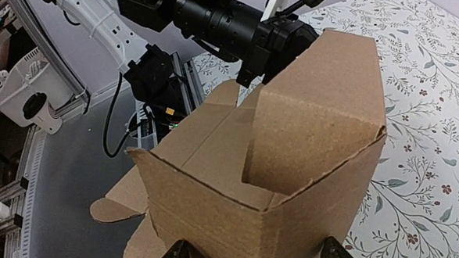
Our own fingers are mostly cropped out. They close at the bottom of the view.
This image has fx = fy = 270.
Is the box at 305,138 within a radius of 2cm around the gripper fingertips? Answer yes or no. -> No
